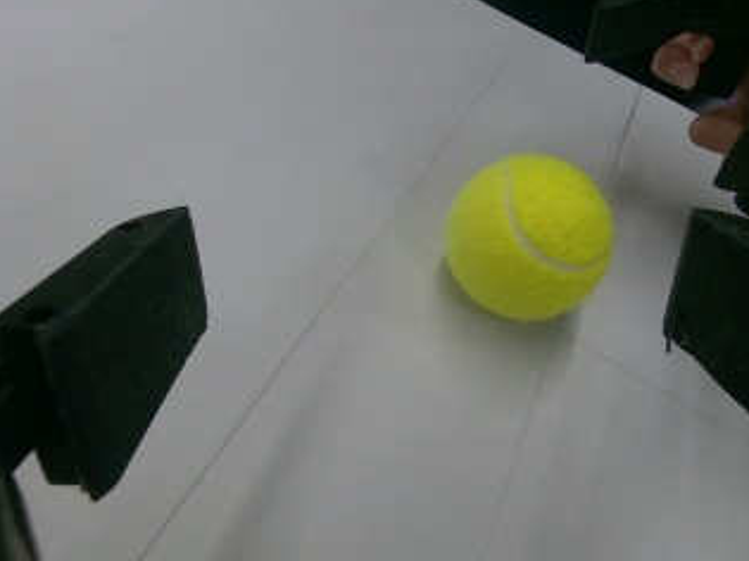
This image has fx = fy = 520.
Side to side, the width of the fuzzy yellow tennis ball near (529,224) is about 6 centimeters.
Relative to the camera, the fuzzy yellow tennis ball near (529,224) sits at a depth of 18 centimeters.
